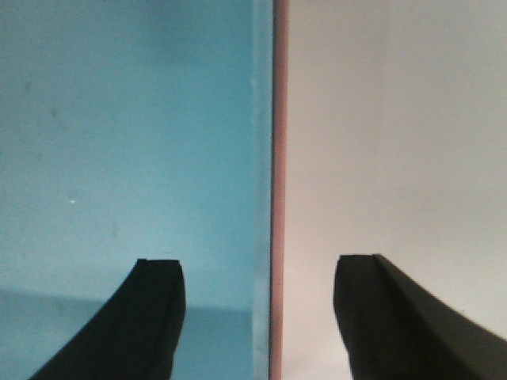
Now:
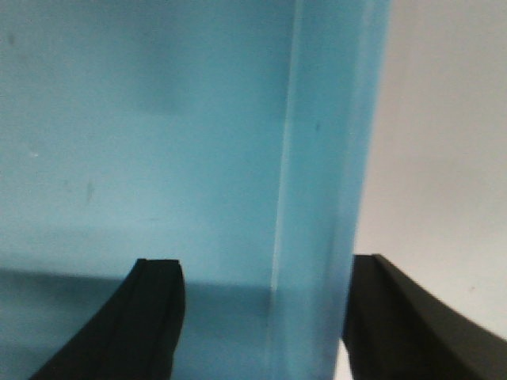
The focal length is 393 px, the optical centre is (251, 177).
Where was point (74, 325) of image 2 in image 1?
hidden
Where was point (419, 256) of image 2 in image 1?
hidden
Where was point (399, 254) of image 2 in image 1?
hidden
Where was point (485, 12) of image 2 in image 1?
[436, 69]
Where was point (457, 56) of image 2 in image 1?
[416, 107]
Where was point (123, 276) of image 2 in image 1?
hidden
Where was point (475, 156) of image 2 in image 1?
[444, 191]
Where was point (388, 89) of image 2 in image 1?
[359, 137]
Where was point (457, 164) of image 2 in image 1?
[428, 199]
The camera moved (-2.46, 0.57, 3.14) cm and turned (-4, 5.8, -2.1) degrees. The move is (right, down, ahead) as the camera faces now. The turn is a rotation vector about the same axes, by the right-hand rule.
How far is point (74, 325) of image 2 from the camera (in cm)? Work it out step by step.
In image 1: hidden, so can't triangulate
Estimated depth ≈ 19.6 cm
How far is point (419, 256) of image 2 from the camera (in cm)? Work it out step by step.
In image 1: hidden, so can't triangulate
Estimated depth ≈ 20.3 cm
